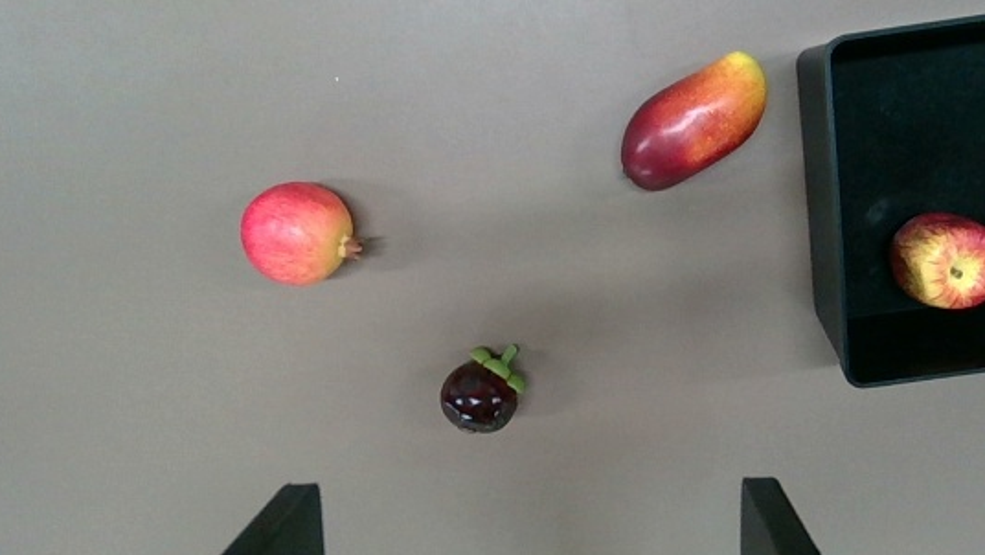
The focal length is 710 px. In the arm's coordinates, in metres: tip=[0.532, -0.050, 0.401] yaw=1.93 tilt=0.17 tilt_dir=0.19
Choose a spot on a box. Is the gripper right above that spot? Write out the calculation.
Box: at (824, 223)
Going straight down, the gripper lands at: (583, 173)
Error right in the image ~ 0.172 m
Error up in the image ~ -0.026 m
Image right, in the arm's axes = (cos(yaw), sin(yaw)) = (cos(1.93), sin(1.93)) = (-0.352, 0.936)
Image up, in the arm's axes = (-sin(yaw), cos(yaw)) = (-0.936, -0.352)
Move = error right * image right + error up * image up = 0.172 * (-0.352, 0.936) + (-0.026) * (-0.936, -0.352) = (-0.036, 0.170) m
Target = tip + move = (0.532, -0.050) + (-0.036, 0.170) = (0.496, 0.120) m
Length of the move = sqrt((-0.036)**2 + 0.170**2) = 0.174 m
Lined up (within 0.02 m)? 0.174 >= 0.02, so no
